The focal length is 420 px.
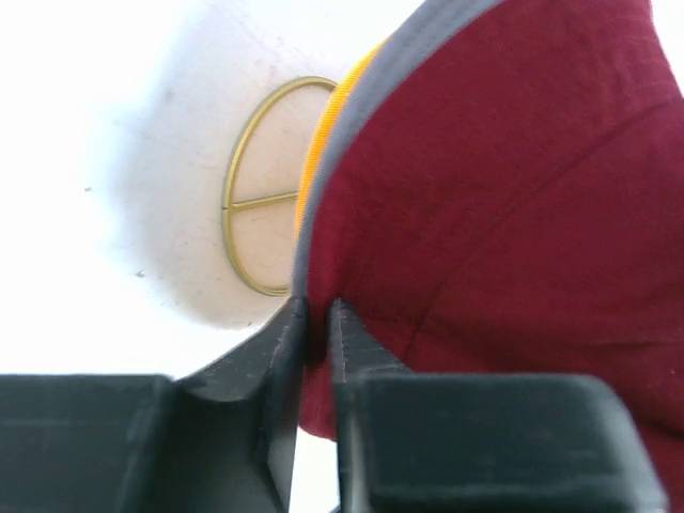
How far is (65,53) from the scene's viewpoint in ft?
0.476

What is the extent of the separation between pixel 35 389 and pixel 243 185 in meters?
0.204

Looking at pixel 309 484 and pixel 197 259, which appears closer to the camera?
pixel 197 259

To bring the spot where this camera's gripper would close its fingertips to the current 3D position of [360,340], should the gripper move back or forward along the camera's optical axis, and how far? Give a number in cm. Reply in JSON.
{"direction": "back", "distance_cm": 4.7}

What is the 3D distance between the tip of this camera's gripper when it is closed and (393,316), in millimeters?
33

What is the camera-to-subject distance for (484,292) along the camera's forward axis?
0.162 metres

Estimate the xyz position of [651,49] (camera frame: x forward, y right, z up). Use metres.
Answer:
(0.142, 0.108, 0.072)

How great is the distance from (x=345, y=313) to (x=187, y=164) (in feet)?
0.395

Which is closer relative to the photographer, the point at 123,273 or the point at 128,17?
the point at 128,17

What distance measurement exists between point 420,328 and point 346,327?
0.205ft

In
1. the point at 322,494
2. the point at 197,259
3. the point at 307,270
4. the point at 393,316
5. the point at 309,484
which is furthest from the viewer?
the point at 322,494

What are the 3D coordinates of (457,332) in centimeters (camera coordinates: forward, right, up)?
(16.6, 4.9, -2.9)

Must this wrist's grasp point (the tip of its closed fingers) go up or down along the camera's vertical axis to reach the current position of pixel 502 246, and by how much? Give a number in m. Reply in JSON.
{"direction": "up", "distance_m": 0.022}

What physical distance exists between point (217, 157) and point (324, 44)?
103 millimetres

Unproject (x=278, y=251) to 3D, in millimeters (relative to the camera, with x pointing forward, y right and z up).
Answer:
(279, -37, 6)

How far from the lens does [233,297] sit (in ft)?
0.843

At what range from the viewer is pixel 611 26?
138 mm

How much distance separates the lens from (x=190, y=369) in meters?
0.084

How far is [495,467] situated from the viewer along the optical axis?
0.036 meters

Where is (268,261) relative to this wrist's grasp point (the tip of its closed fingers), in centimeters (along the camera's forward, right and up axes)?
(12.4, -3.7, 1.6)

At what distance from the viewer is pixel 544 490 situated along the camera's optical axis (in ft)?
0.100

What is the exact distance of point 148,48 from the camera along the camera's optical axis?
0.168m

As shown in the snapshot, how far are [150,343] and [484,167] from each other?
17.9 centimetres

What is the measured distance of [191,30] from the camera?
181 millimetres

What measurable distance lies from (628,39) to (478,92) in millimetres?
53

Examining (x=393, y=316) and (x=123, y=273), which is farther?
(x=123, y=273)

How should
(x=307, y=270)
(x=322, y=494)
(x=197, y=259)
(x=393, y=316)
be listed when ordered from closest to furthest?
1. (x=307, y=270)
2. (x=393, y=316)
3. (x=197, y=259)
4. (x=322, y=494)
